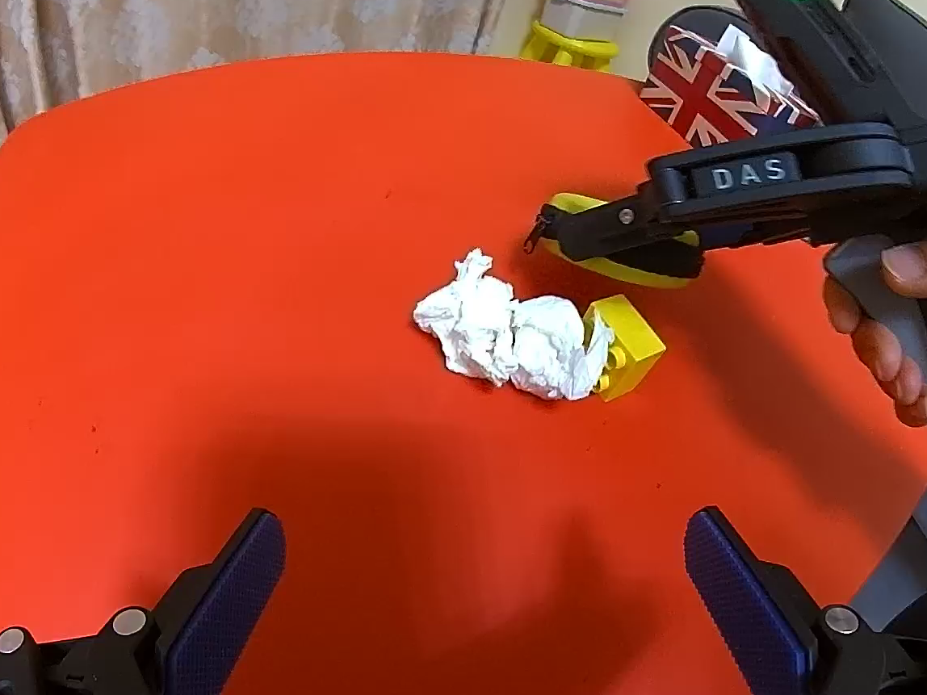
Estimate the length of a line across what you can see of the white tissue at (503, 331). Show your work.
Physical size ≈ 7.1 cm
Opposite edges: (434, 292), (594, 383)
Apparent size = √((594 − 434)² + (383 − 292)²) = 184 px
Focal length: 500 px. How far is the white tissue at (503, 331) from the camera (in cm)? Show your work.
Depth = focal length × physical size / apparent size = 500 × 7.1 / 184 = 19.3 cm
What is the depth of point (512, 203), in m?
0.279
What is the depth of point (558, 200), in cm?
21.9
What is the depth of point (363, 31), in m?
0.968
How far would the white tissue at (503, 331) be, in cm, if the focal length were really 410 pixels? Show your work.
Depth = focal length × physical size / apparent size = 410 × 7.1 / 184 = 15.8 cm
